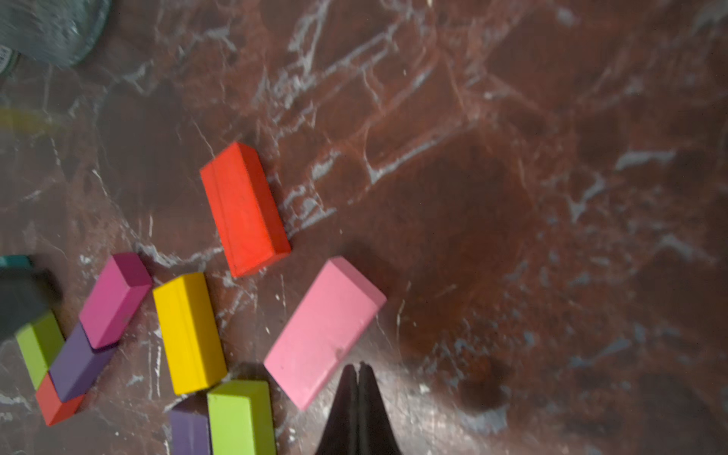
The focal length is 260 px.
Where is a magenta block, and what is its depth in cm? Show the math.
Position in the image: (122, 286)
Edges: (89, 340), (139, 258)
Size in pixels = √((139 − 89)² + (340 − 258)²) = 96 px
True size ≈ 6.5 cm
Depth = focal length × true size / size in pixels = 260 × 6.5 / 96 = 17.6 cm
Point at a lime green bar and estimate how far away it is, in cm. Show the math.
Position in the image: (239, 402)
Edges: (210, 421), (272, 415)
Size in pixels = √((272 − 210)² + (421 − 415)²) = 62 px
True size ≈ 3.3 cm
Depth = focal length × true size / size in pixels = 260 × 3.3 / 62 = 13.8 cm
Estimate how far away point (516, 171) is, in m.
0.098
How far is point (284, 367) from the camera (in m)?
0.118
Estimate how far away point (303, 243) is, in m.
0.132
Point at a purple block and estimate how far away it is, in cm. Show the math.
Position in the image: (77, 367)
Edges: (58, 354), (96, 377)
Size in pixels = √((96 − 58)² + (377 − 354)²) = 44 px
True size ≈ 3.3 cm
Depth = focal length × true size / size in pixels = 260 × 3.3 / 44 = 19.5 cm
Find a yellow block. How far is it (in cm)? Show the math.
Position in the image: (193, 348)
Edges: (163, 339), (216, 327)
Size in pixels = √((216 − 163)² + (339 − 327)²) = 54 px
True size ≈ 3.2 cm
Depth = focal length × true size / size in pixels = 260 × 3.2 / 54 = 15.4 cm
